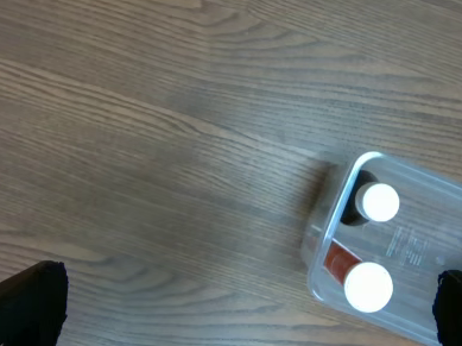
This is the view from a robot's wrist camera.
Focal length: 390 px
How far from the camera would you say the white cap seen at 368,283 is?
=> 267 mm
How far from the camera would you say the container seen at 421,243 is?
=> 416 mm
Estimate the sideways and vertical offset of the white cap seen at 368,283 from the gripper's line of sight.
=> Right 83 mm, down 130 mm
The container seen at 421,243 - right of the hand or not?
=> Yes
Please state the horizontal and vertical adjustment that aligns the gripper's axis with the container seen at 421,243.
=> Right 185 mm, down 204 mm
